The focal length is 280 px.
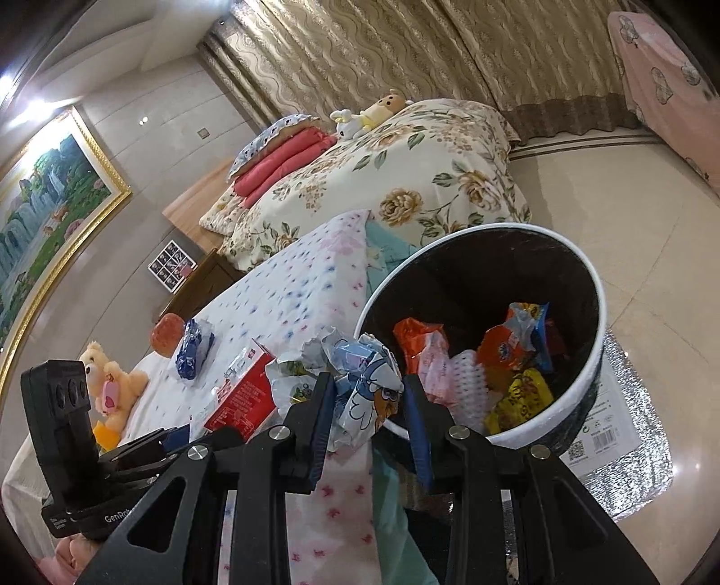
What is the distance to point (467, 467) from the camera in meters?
0.062

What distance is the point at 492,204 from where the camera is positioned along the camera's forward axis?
0.649 metres

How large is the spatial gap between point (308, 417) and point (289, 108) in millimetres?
2384

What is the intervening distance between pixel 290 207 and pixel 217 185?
1045 millimetres

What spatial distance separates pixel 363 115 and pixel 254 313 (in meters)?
1.175

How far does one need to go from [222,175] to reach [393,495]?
2.168 metres

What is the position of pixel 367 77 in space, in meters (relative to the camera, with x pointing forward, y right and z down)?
(1.370, 0.011, -1.547)

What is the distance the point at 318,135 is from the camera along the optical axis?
1.248 m

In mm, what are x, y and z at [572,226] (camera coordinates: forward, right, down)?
(738, 721, -287)

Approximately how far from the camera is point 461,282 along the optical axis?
0.906 feet

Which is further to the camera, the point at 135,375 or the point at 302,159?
the point at 302,159

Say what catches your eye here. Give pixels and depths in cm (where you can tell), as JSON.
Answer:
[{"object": "crumpled white-and-blue wrapper", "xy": [365, 383], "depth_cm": 10.9}, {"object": "teddy bear", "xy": [110, 378]}, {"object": "bin", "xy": [581, 270], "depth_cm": 15.7}]

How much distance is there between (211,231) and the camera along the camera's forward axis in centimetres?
153.6

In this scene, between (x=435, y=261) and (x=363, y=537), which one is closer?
(x=363, y=537)

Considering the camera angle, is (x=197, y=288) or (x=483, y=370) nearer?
(x=483, y=370)

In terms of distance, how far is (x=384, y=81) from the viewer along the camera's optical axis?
138.5cm

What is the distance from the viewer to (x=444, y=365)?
0.233 metres

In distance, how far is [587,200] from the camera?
76.4cm
